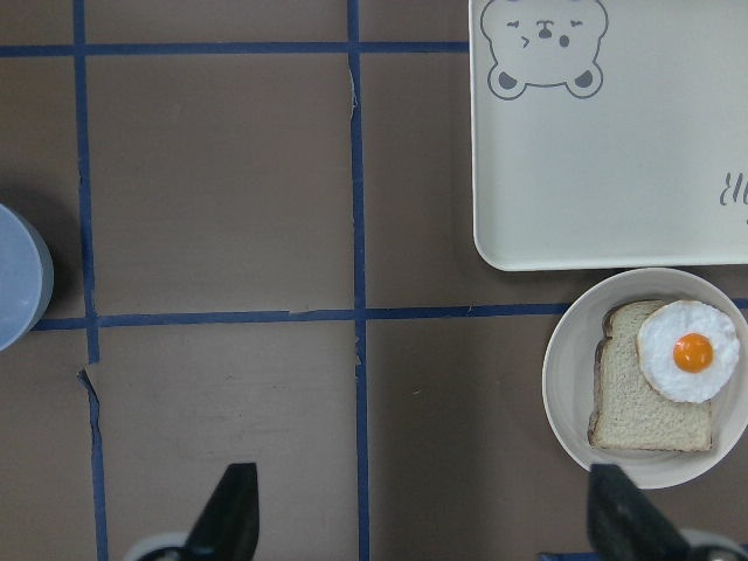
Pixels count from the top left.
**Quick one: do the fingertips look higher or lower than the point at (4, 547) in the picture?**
higher

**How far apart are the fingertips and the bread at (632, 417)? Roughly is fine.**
about 40 centimetres

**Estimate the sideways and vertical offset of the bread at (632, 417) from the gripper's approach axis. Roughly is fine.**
right by 21 centimetres and down by 10 centimetres

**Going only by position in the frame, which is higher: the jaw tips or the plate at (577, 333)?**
the plate at (577, 333)

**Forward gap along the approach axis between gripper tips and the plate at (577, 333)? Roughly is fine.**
about 34 centimetres

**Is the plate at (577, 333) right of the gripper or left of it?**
right

